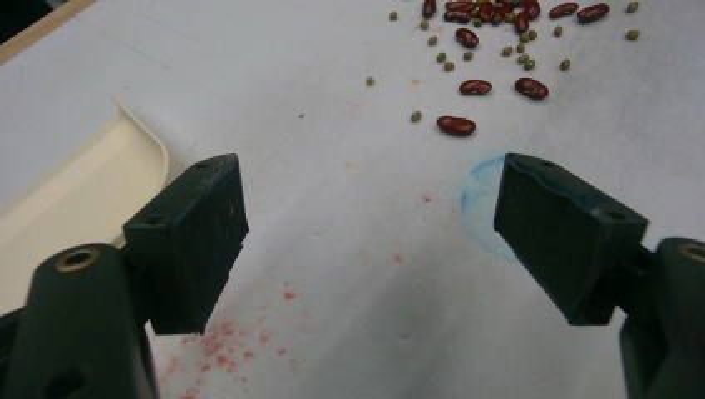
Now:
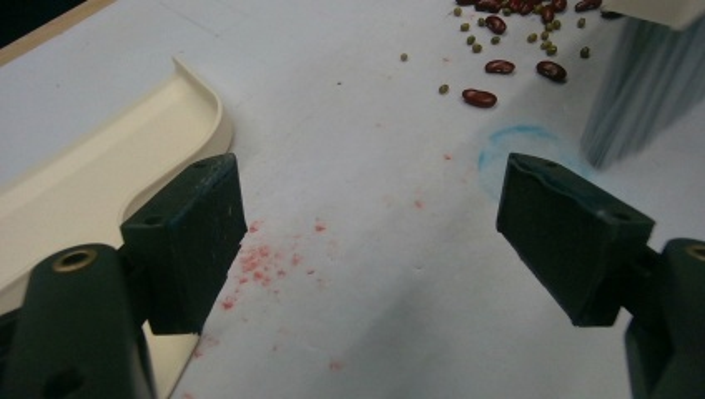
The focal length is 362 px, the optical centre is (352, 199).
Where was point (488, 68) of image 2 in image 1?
[462, 90]
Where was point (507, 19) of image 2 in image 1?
[479, 30]
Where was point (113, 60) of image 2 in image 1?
[51, 101]
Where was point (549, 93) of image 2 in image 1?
[532, 115]
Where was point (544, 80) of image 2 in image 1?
[525, 100]
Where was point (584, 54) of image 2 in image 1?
[565, 67]
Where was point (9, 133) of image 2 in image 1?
out of view
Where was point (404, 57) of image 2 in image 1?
[371, 81]
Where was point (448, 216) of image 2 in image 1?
[432, 272]
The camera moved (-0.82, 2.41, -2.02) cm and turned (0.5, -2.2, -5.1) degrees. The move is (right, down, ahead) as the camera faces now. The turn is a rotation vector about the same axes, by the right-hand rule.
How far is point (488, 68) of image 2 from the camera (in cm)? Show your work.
Same point in image 1: (462, 90)
Lens distortion: small
Corrected for the turn = (462, 90) rotated by (-0.5, 2.2, 5.1) degrees = (486, 103)
Shift in y = 103 − 68 = 35 px
Pixels from centre = 103 − 199 = -96 px
Depth = (focal length × move down − pixels from centre × move ahead) ÷ shift = (362 × 2.41 − (-96) × (-2.02)) ÷ 35 = (872.42 − 193.92) ÷ 35 = 678.5 ÷ 35 = 19.4 cm
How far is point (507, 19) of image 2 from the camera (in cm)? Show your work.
Same point in image 1: (479, 30)
Lens distortion: small
Corrected for the turn = (479, 30) rotated by (-0.5, 2.2, 5.1) degrees = (509, 44)
Shift in y = 44 − 19 = 25 px
Pixels from centre = 44 − 199 = -155 px
Depth = (focal length × move down − pixels from centre × move ahead) ÷ shift = (362 × 2.41 − (-155) × (-2.02)) ÷ 25 = (872.42 − 313.1) ÷ 25 = 559.32 ÷ 25 = 22.4 cm
